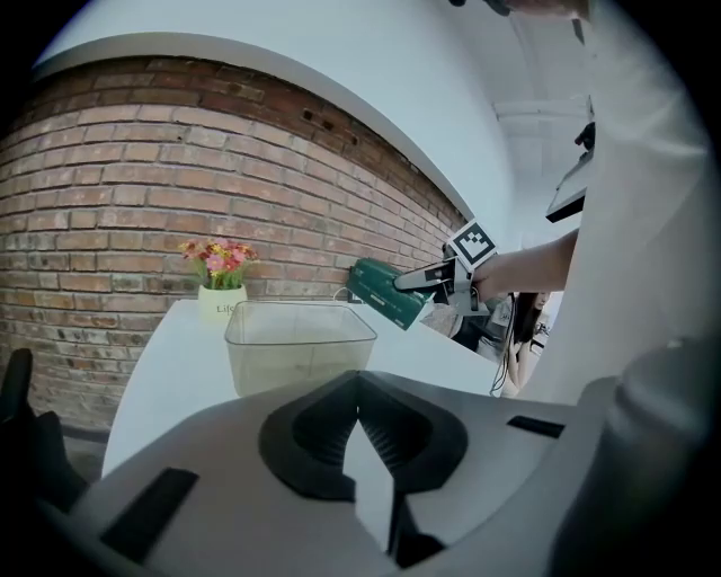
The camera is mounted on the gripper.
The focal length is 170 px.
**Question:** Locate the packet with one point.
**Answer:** 386,293

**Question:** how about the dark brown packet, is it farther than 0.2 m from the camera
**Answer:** The camera can't see the dark brown packet from here.

